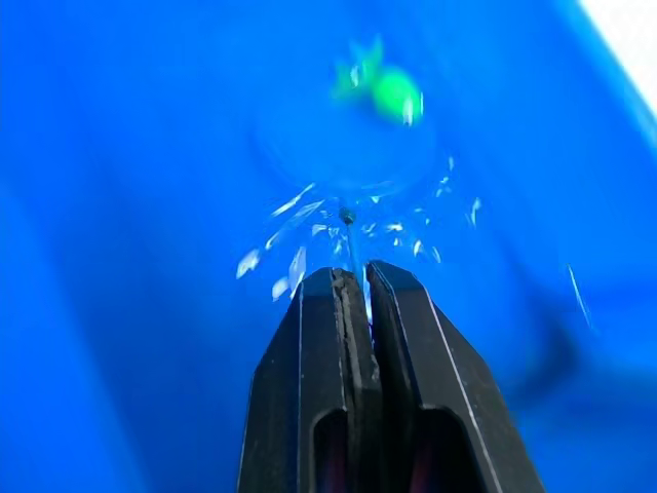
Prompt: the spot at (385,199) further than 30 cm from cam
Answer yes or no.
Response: no

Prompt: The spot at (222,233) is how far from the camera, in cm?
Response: 13.9 cm

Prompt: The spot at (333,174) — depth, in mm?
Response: 151 mm

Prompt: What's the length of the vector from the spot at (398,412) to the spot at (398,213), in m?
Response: 0.101 m

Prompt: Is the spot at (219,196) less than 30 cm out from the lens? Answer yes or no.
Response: yes

